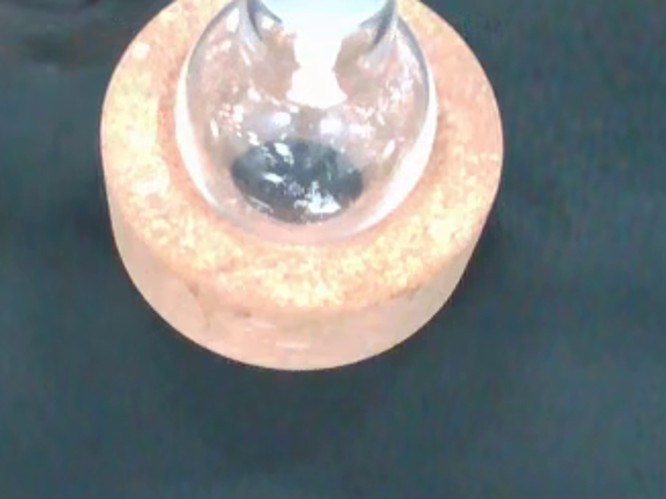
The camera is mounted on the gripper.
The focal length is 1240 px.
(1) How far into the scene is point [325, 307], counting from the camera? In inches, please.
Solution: 8.9 in
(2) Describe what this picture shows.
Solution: A clear, rounded glass vessel sits in a thick, tan, cork-like ring on a dark surface, with bright glare near the top of the glass.
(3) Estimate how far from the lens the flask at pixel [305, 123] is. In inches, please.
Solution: 8.9 in
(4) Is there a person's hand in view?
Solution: No, no hand is visible.
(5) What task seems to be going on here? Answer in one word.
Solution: Chemistry
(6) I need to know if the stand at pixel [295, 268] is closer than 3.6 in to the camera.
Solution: no
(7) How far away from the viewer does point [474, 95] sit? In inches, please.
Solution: 9.8 in
